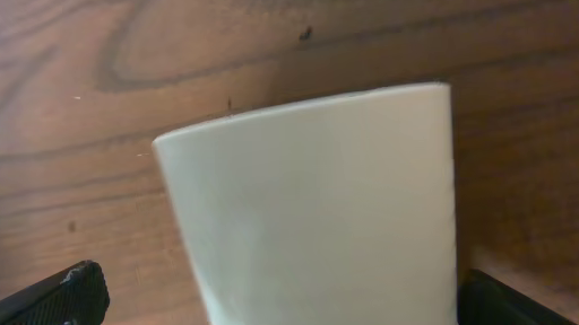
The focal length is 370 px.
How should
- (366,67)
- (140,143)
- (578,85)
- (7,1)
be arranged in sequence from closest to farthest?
(578,85) → (366,67) → (140,143) → (7,1)

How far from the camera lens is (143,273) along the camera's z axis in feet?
0.566

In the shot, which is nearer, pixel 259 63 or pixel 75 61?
pixel 259 63

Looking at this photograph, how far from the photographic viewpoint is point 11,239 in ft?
0.712

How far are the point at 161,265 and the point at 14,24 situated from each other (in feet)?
0.582

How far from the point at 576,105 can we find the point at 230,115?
4.54 inches

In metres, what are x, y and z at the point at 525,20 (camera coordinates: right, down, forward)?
(0.070, -0.042, 0.110)

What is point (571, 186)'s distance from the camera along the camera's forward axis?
0.348ft

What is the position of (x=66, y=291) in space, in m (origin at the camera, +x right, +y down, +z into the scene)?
(-0.049, 0.028, 0.077)

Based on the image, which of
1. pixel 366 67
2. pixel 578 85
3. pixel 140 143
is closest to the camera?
pixel 578 85

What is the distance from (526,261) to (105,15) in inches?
8.16

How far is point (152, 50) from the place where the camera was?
0.170 meters

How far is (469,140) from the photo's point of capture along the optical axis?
0.116 meters

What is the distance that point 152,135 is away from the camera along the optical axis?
170 millimetres

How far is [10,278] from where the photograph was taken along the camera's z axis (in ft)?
0.715

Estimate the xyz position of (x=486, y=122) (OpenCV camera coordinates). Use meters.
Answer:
(0.061, -0.012, 0.114)

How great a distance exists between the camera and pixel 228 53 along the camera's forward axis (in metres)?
0.152

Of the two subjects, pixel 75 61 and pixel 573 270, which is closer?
pixel 573 270

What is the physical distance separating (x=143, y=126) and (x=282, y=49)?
7.8cm

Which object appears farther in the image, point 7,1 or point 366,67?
point 7,1

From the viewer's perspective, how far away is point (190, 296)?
6.35 inches

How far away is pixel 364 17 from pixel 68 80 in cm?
16.1

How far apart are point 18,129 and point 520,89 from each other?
0.254 metres
